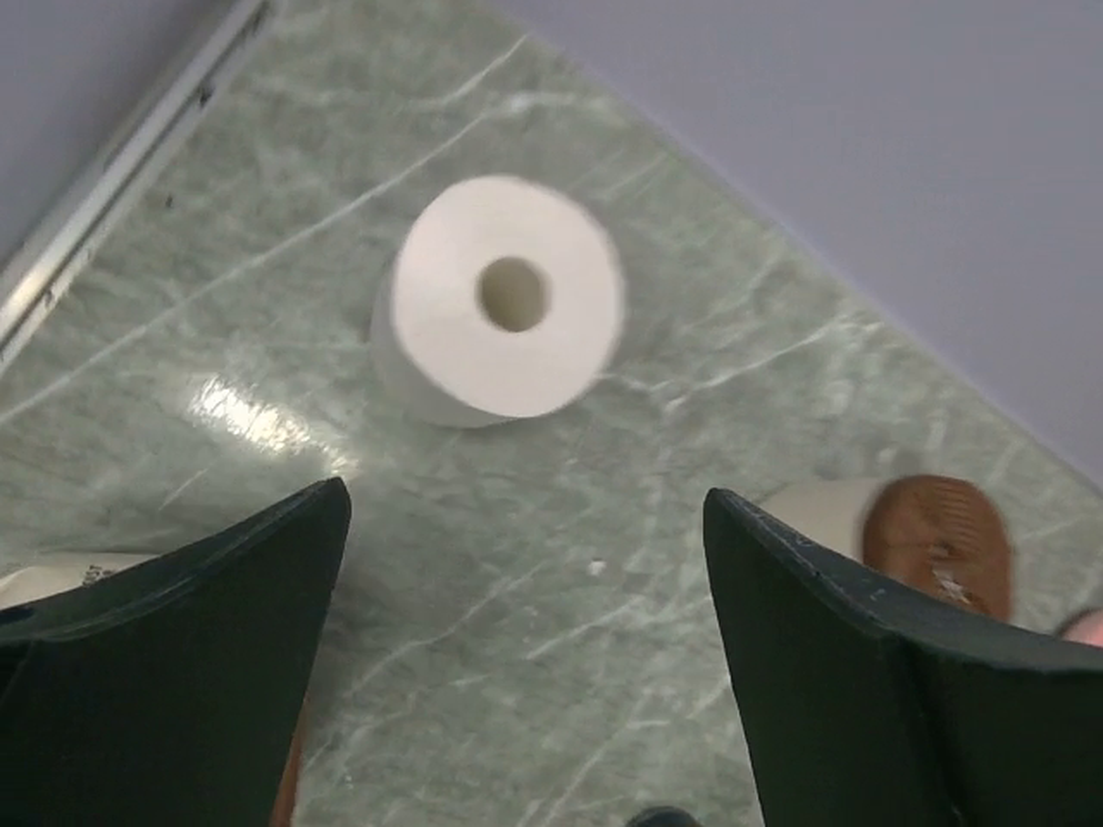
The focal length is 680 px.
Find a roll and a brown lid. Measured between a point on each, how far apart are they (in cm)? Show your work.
Roll: at (500, 305), depth: about 32.3 cm
Brown lid: at (933, 534), depth: about 36.9 cm
Difference across the image: about 26.3 cm
Depth difference = 36.9 - 32.3 = 4.6 cm
Distance = sqrt(difference across the image^2 + depth difference^2) = sqrt(26.3^2 + 4.6^2) = 26.7 cm
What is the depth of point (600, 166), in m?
0.442
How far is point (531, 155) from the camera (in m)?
0.425
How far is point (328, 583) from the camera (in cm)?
14.0
